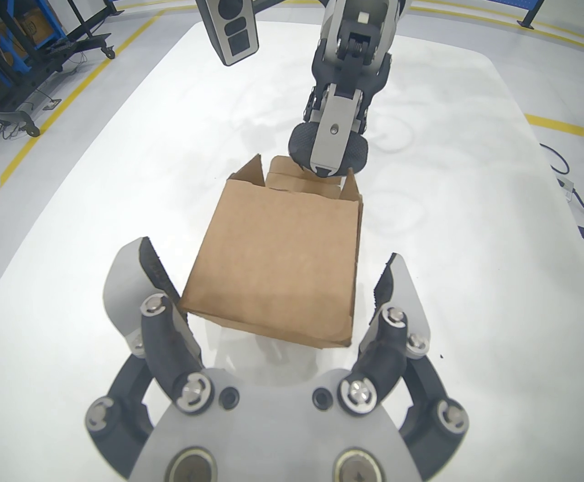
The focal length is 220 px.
Depth of pixel (290,85) from the viewer? Report lengths in cm.
=> Estimated at 31.6 cm.
Which sits in front relative to the camera, pixel (221,65) or pixel (154,277)?
=> It's pixel (154,277).
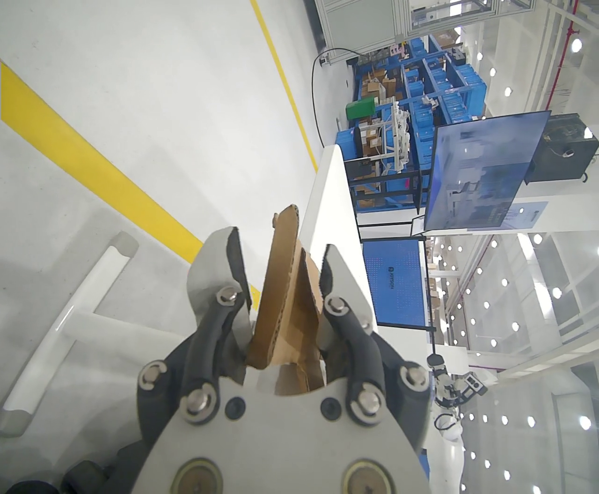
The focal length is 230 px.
Depth of pixel (394,381) from the viewer? Report lengths in cm.
=> Estimated at 6.8 cm.
Which sits in front relative to the camera, pixel (504,199) or pixel (69,441)?
=> It's pixel (69,441).
